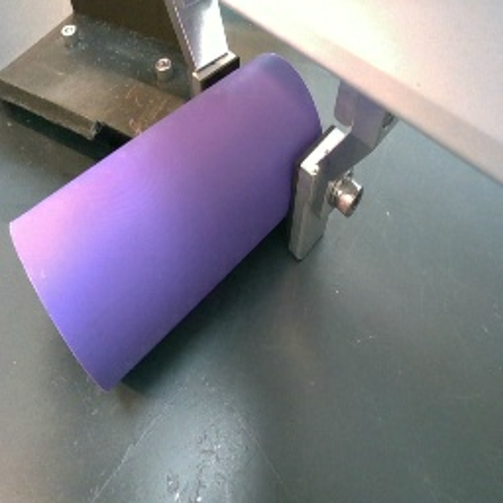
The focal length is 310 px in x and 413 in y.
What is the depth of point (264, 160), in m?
0.109
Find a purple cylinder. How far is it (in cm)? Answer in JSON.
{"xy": [116, 258], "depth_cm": 8.8}
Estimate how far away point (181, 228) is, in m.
0.096
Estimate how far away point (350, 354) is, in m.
0.117
